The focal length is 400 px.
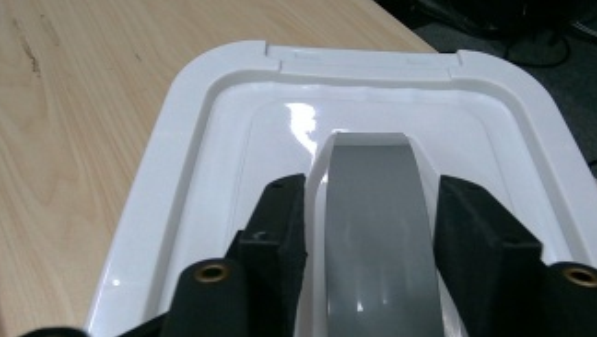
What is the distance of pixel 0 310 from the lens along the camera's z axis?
24.8 cm

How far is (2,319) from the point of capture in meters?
0.245

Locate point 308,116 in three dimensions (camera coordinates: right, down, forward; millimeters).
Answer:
(5, -22, 173)

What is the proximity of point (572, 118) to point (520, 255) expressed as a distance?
154.6 cm

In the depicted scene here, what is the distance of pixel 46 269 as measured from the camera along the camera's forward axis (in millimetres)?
263

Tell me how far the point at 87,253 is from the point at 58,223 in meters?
0.034

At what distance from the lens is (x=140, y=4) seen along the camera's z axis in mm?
440

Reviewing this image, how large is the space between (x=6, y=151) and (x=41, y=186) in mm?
49

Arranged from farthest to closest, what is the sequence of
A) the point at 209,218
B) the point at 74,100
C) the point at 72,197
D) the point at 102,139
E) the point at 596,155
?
the point at 596,155 > the point at 74,100 > the point at 102,139 > the point at 72,197 > the point at 209,218

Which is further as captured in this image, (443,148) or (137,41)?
(137,41)

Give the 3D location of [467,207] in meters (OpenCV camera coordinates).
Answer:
(0.035, 0.008, 0.081)

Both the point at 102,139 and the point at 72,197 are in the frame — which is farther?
the point at 102,139

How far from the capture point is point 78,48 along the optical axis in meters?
0.394

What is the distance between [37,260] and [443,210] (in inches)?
10.63

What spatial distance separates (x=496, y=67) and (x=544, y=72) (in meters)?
1.548

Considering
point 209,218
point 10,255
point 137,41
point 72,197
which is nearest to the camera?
point 209,218

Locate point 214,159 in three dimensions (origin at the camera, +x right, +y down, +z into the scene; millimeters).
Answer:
(-32, -3, 157)

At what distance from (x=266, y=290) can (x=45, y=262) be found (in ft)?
0.819

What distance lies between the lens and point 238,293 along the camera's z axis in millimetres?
64

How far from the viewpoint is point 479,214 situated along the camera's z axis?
77 millimetres

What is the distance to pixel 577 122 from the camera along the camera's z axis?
129.3cm

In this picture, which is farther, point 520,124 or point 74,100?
point 74,100

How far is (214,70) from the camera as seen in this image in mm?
177
